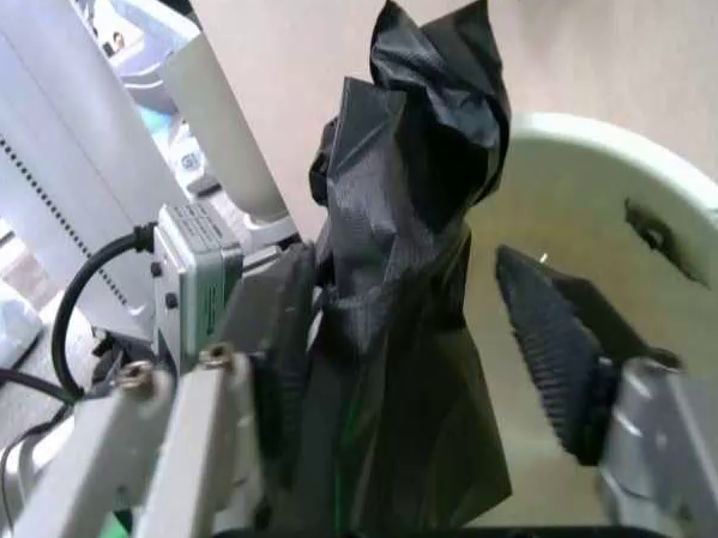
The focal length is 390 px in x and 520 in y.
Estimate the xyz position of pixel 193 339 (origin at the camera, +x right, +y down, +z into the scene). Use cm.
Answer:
(-7.5, 2.4, 17.4)

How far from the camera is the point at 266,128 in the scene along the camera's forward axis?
60.7 cm

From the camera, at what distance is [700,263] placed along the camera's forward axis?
14.0 cm

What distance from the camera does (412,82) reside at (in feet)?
0.390

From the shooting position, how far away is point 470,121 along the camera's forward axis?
0.117 m

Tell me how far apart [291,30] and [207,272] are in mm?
401

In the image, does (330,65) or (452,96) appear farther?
(330,65)

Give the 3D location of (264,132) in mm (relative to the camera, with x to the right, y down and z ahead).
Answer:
(-151, -163, 614)

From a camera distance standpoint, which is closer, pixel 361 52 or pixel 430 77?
pixel 430 77

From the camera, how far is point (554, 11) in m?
0.353

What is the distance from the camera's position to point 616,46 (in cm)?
34.1

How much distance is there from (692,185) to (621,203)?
0.079 feet

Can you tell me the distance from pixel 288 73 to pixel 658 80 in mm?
418

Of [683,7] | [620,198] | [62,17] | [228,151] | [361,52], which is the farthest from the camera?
[228,151]

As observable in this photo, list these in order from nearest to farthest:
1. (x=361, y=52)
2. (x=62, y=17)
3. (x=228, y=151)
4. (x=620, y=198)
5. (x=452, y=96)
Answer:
(x=452, y=96) → (x=620, y=198) → (x=361, y=52) → (x=62, y=17) → (x=228, y=151)

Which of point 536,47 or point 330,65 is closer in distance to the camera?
point 536,47

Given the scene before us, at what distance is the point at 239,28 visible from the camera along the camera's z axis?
0.529 metres

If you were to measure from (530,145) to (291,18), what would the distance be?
0.409m

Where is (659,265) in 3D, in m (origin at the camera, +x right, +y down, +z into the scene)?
(0.123, -0.001, 0.156)

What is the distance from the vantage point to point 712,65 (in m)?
0.313

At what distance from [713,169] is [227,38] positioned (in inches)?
22.83

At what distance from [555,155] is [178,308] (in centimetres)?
16.7

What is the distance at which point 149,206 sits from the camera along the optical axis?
0.878 metres
